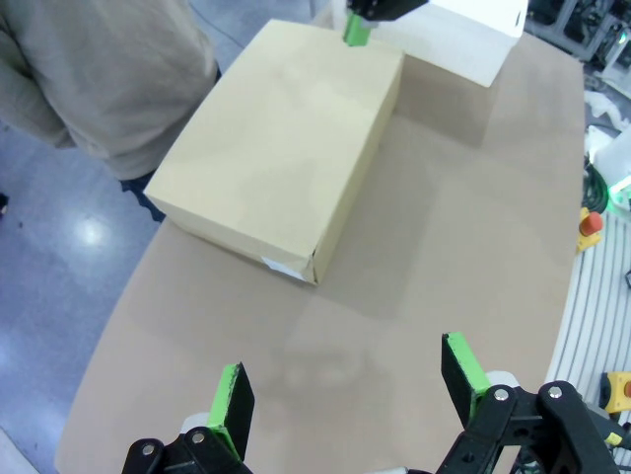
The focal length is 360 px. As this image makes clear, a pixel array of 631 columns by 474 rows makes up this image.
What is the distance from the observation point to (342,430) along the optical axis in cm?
40.5

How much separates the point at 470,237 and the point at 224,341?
0.369 m

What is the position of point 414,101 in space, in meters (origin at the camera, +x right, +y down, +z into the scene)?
(0.165, -0.242, 0.564)

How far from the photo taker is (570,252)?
466mm

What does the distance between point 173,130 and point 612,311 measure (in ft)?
3.183

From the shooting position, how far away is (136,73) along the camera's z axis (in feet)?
1.557

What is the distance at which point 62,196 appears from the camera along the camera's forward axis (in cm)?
158.1

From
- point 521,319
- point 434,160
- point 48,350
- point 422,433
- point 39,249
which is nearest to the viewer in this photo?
point 422,433

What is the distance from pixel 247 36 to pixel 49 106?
65.59 inches

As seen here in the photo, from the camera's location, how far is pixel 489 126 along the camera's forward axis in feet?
1.787

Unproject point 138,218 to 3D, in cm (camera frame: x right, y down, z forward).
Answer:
(-82.6, -11.3, 150.8)

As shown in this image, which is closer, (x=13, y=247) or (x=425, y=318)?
(x=425, y=318)

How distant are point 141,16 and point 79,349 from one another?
1.468m

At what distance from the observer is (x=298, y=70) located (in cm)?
43.6

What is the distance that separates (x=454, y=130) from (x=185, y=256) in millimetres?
463

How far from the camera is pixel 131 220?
1508mm

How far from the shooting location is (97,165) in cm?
162.4

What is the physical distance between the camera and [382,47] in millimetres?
448

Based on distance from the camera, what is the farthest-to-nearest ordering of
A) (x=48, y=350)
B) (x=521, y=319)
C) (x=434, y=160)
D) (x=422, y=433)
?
(x=48, y=350) > (x=434, y=160) > (x=521, y=319) > (x=422, y=433)

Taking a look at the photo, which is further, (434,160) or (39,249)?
(39,249)

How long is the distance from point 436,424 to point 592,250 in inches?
20.54

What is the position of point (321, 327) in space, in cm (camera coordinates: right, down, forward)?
(0.5, 10.7, 44.9)

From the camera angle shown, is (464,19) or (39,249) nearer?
(464,19)
